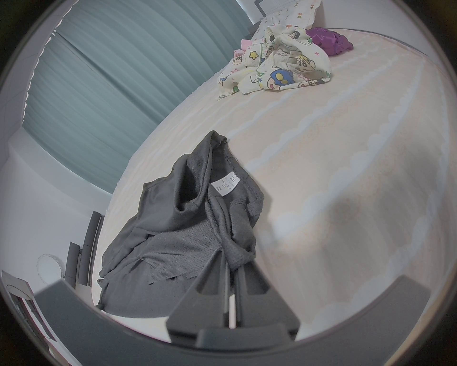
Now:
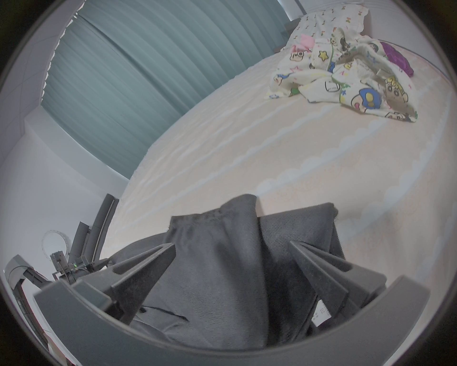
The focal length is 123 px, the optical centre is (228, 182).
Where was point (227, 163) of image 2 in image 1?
[183, 151]
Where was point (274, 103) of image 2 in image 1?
[221, 101]
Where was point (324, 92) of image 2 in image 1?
[250, 84]
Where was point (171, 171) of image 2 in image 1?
[147, 170]
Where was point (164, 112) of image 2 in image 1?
[141, 124]
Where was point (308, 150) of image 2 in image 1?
[232, 127]
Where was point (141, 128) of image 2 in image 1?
[120, 141]
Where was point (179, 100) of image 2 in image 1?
[155, 111]
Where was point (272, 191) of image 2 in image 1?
hidden
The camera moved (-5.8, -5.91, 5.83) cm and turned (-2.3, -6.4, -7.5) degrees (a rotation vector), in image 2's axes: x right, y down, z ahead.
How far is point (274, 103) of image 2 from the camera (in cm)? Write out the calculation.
Same point in image 1: (221, 101)
Lens distortion: too large to triangulate
Depth by eye ≈ 23.6 cm
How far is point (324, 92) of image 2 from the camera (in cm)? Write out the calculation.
Same point in image 1: (250, 84)
Lens distortion: too large to triangulate
Depth by eye ≈ 14.0 cm
